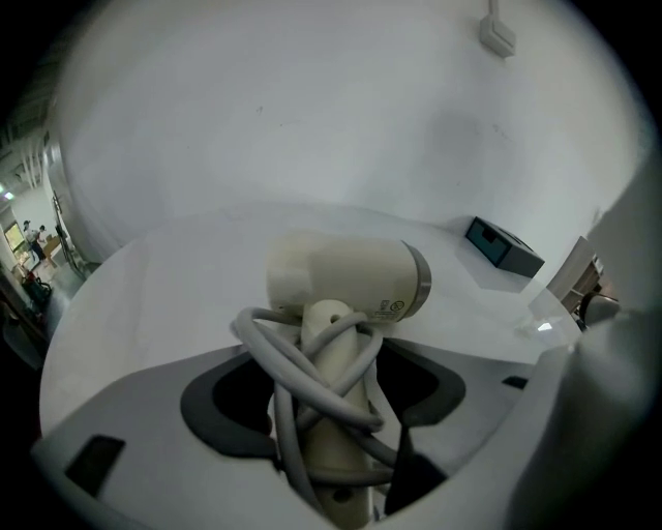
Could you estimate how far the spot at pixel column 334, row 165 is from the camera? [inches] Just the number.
12.6
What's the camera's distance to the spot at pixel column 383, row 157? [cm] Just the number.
29.9
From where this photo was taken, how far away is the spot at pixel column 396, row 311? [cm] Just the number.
9.8
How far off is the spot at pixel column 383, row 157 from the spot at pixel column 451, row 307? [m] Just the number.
0.325
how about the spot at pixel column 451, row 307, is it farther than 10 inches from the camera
no
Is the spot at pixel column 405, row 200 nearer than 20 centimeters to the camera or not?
no
